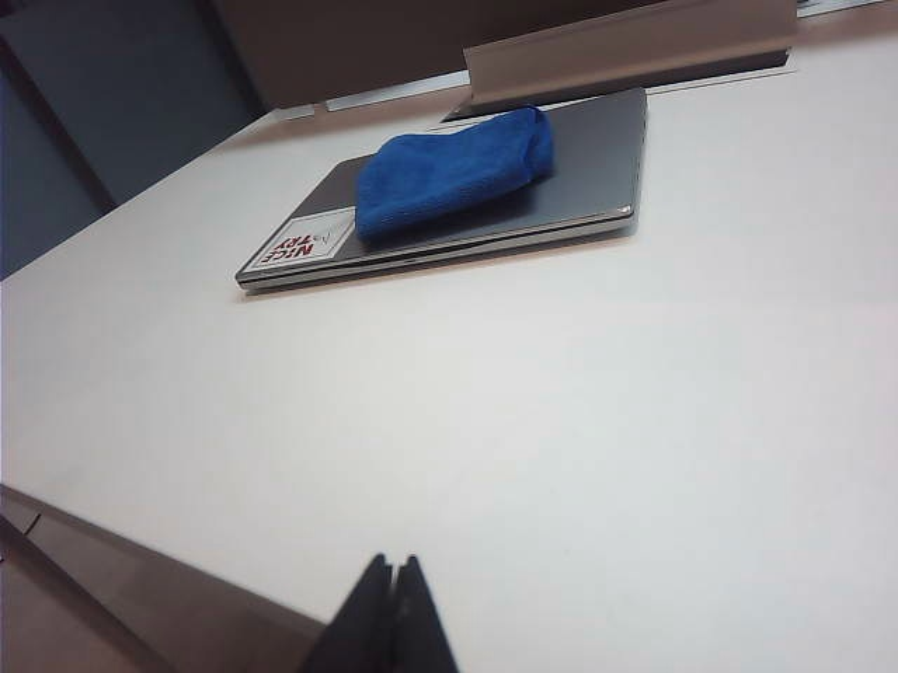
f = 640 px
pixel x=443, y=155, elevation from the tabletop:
4.2 cm
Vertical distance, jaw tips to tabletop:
12.5 cm
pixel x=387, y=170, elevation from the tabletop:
5.3 cm
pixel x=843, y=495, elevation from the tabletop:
0.0 cm
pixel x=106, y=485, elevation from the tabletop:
0.0 cm
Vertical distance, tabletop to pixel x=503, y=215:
1.9 cm
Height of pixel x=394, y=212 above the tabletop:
4.0 cm
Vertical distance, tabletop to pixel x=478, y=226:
1.9 cm
